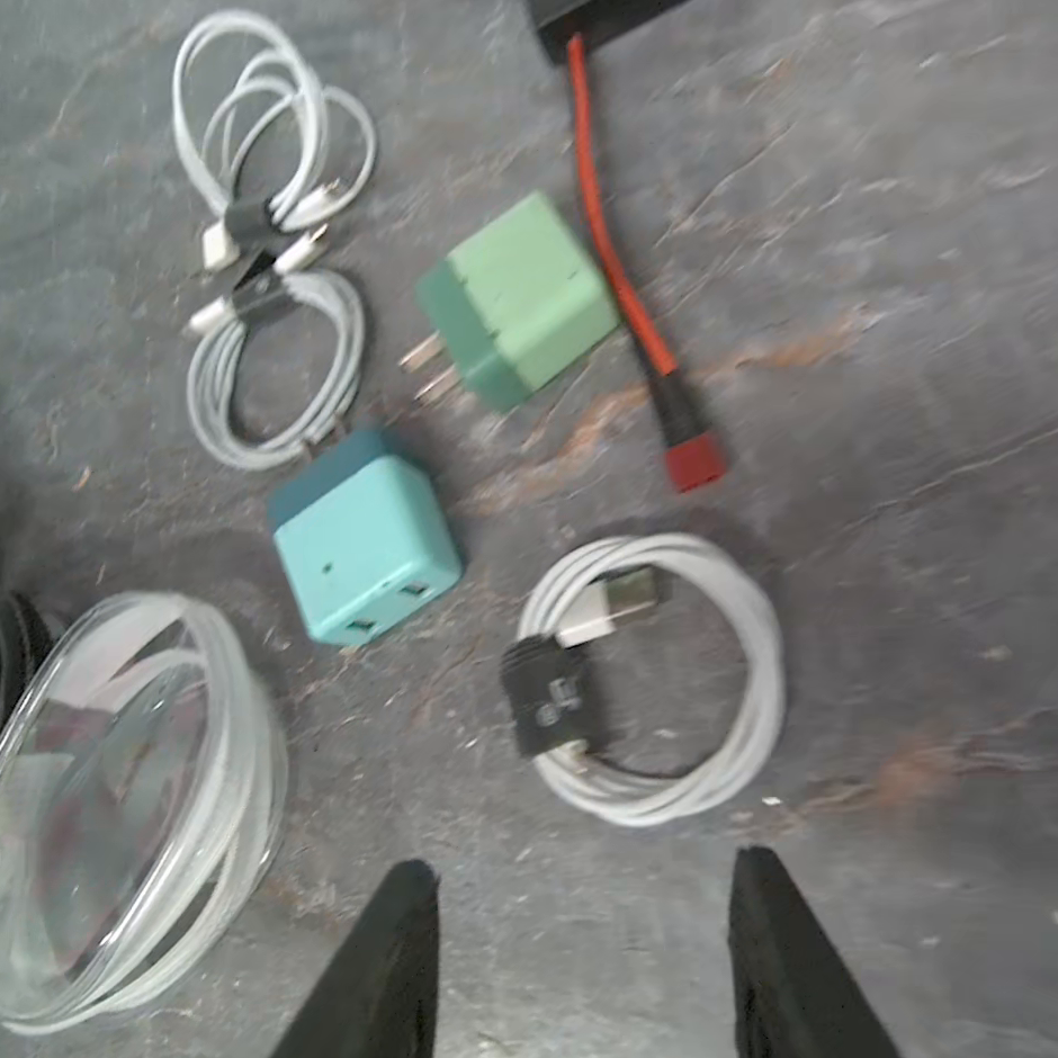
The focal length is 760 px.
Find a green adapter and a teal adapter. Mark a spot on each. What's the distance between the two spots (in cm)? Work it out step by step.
Green adapter: at (512, 299), depth ≈ 20.7 cm
Teal adapter: at (355, 516), depth ≈ 20.6 cm
Gap across the image ≈ 7.0 cm
Depth gap = 20.7 − 20.6 = 0.1 cm
Distance = √(gap across the image² + depth gap²) = √(7.0² + 0.1²) = 7.0 cm
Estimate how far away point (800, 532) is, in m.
0.191
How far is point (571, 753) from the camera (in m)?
0.190
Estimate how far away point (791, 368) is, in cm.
20.3
